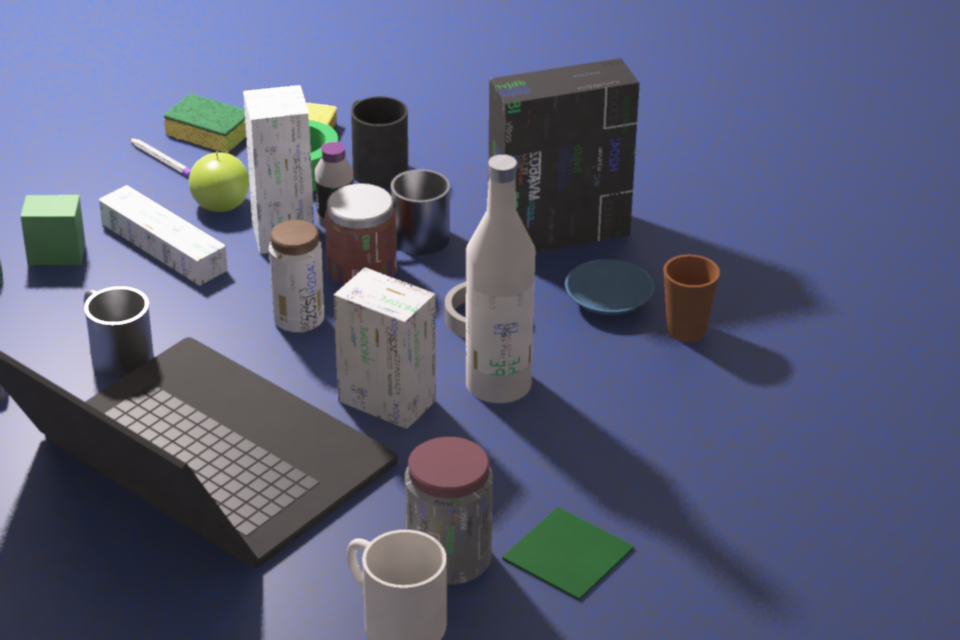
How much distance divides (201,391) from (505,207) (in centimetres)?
41.9

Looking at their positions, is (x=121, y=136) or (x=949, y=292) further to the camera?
(x=121, y=136)

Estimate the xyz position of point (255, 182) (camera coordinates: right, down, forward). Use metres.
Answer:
(-0.274, -0.168, 2.596)

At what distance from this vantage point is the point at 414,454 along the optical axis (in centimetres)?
215.0

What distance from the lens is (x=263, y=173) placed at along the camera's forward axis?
2591 mm

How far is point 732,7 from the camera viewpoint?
10.447 feet

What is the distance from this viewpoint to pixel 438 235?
265.4 cm

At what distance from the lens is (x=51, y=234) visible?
2.61 m

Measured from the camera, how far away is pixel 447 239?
2675 millimetres

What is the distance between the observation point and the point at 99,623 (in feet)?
7.03

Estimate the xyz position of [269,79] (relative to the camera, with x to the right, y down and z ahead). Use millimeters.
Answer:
(-297, -339, 3004)

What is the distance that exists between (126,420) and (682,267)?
2.209ft

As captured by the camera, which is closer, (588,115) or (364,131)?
(588,115)

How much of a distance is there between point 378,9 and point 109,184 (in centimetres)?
58.4

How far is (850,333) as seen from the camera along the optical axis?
99.99 inches

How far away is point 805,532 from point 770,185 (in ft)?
2.21
